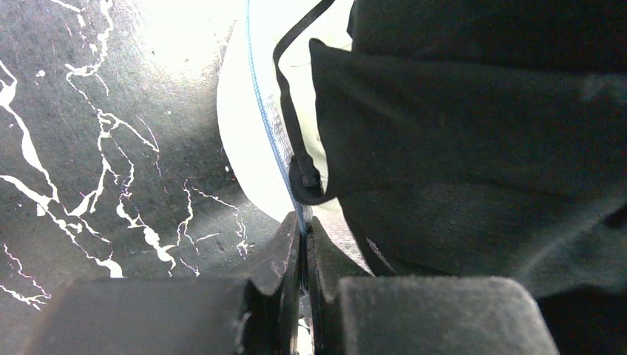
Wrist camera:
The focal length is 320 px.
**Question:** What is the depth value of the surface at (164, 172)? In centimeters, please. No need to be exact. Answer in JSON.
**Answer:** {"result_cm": 21}

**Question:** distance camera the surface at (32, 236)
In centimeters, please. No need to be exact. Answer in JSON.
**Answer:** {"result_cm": 20}

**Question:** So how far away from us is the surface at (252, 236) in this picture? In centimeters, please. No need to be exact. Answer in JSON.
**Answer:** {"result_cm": 24}

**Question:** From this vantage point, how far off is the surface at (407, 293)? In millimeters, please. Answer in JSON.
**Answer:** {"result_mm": 33}

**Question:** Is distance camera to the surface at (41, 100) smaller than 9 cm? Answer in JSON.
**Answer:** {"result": false}

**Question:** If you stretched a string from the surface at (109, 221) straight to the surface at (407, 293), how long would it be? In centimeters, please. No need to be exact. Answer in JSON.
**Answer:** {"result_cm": 23}

